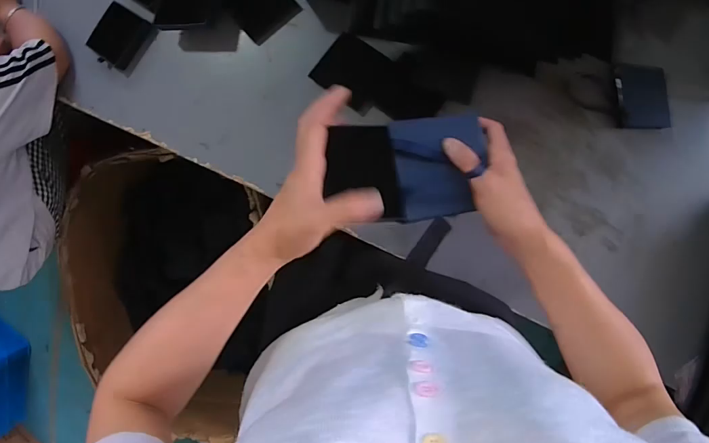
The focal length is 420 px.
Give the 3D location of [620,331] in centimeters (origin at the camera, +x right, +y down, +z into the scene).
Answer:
(24.9, 10.0, 32.5)

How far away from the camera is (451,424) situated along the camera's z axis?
203 mm

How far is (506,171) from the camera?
1.168 feet

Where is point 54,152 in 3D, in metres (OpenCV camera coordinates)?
(-0.675, -0.164, 0.763)

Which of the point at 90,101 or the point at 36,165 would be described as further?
the point at 36,165

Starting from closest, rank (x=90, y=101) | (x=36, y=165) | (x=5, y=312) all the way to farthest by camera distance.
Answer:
1. (x=90, y=101)
2. (x=36, y=165)
3. (x=5, y=312)

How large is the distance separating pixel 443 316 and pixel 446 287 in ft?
0.684

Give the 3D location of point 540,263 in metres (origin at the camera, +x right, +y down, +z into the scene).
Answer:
(0.167, 0.036, 0.349)

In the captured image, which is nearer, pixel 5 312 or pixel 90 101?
pixel 90 101

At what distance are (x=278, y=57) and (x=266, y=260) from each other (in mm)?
341

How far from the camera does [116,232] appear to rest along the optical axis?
41.08 inches

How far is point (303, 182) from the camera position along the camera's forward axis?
0.334 metres

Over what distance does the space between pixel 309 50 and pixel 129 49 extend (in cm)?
28.7

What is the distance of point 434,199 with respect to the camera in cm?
36.9

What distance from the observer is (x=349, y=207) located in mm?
313

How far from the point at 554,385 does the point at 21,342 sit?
196.3 cm

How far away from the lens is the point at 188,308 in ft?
1.058

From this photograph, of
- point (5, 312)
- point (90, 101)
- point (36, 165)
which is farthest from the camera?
point (5, 312)

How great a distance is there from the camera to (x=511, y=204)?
1.126ft

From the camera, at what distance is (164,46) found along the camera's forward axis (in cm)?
55.6

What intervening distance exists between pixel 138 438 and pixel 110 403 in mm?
67

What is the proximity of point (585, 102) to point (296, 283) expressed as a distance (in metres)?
0.473
